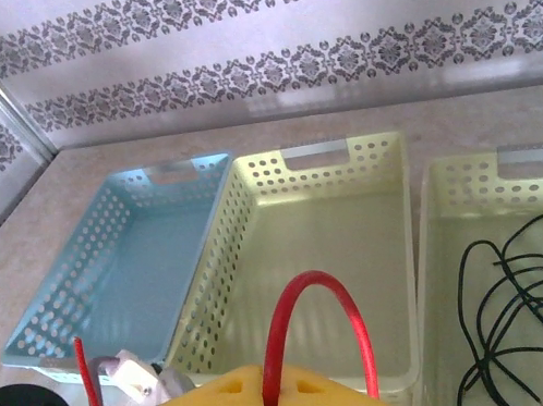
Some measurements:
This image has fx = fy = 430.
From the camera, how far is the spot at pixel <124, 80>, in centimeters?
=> 77.2
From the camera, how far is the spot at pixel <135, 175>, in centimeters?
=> 60.5
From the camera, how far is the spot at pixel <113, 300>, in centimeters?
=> 54.6
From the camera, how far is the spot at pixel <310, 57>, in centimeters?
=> 65.6
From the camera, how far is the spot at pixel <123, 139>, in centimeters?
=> 88.3
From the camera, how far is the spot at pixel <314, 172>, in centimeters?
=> 53.1
